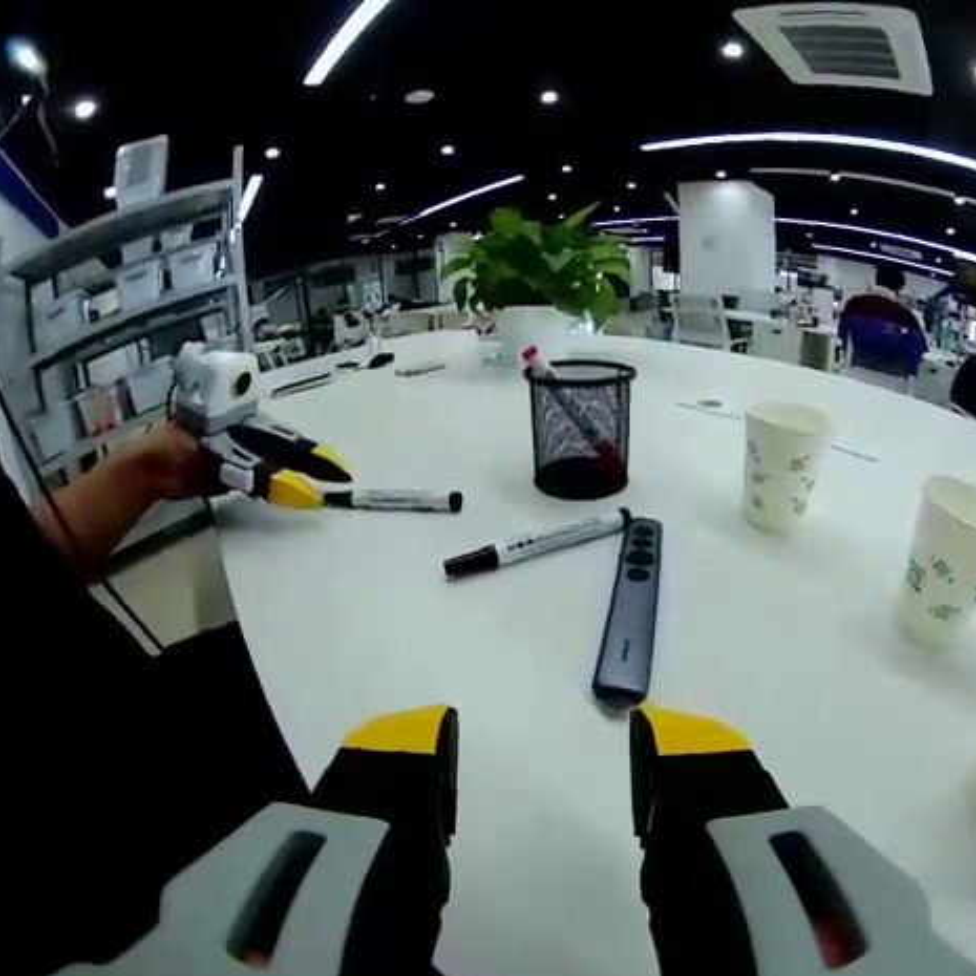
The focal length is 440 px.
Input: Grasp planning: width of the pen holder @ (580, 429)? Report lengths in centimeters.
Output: 7.6 centimeters
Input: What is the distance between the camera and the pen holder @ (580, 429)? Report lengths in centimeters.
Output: 32.8 centimeters
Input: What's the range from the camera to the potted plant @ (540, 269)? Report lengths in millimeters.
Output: 718 millimeters
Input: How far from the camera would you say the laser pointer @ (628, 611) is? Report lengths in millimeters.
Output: 214 millimeters
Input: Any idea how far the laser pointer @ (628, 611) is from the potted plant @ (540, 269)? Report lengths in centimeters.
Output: 70.4 centimeters
